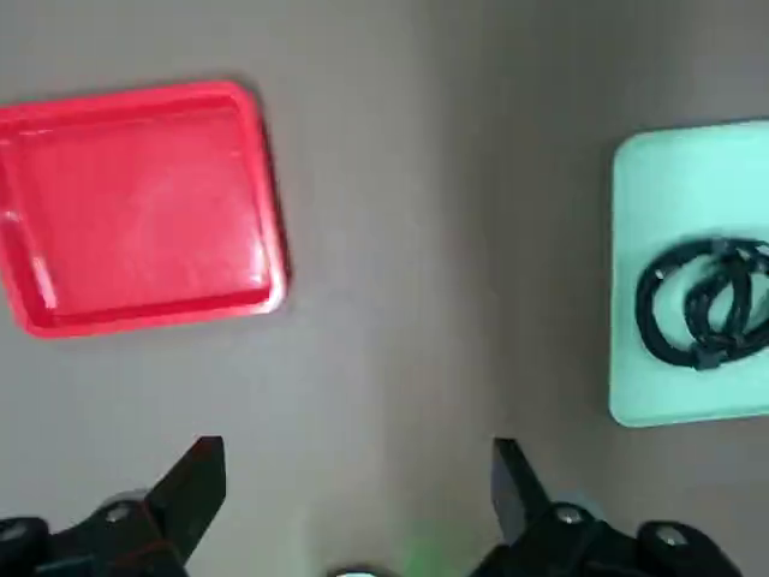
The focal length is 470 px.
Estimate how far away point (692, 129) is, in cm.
53.7
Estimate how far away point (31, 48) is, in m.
0.51
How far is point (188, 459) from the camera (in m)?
0.12
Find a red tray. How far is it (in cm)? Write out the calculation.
Pixel: (138, 204)
Edge pixels: (123, 92), (152, 325)
Apparent size = sqrt((152 - 123)^2 + (325 - 92)^2) = 235 px
Actual size: about 26.6 cm
Depth = focal length * actual size / apparent size = 470 * 26.6 / 235 = 53.2 cm
